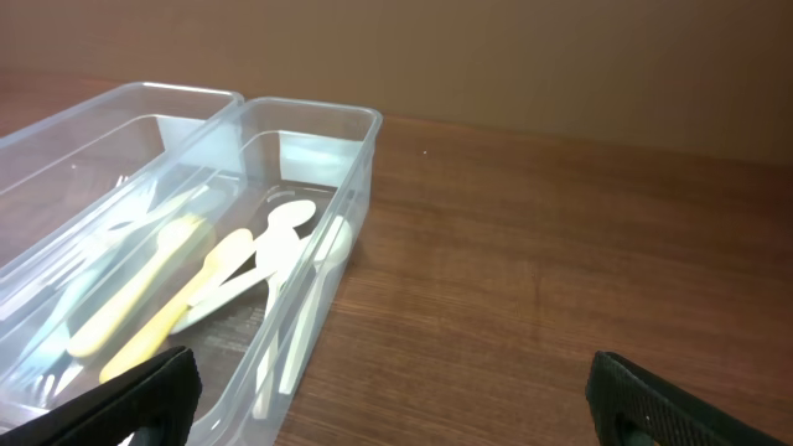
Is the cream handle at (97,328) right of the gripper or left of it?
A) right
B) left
B) left

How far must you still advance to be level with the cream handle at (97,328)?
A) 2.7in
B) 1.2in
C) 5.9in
C) 5.9in

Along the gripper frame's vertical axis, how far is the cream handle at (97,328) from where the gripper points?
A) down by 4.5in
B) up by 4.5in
A) down by 4.5in

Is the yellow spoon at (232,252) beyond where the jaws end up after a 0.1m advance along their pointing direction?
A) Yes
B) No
A) Yes

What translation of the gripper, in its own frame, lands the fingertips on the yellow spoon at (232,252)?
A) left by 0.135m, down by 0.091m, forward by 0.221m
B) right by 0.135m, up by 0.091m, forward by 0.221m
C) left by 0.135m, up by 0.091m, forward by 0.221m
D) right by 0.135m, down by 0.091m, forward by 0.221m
A) left by 0.135m, down by 0.091m, forward by 0.221m

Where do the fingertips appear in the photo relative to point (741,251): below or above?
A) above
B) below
B) below

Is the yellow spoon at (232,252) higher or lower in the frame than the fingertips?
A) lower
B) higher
B) higher

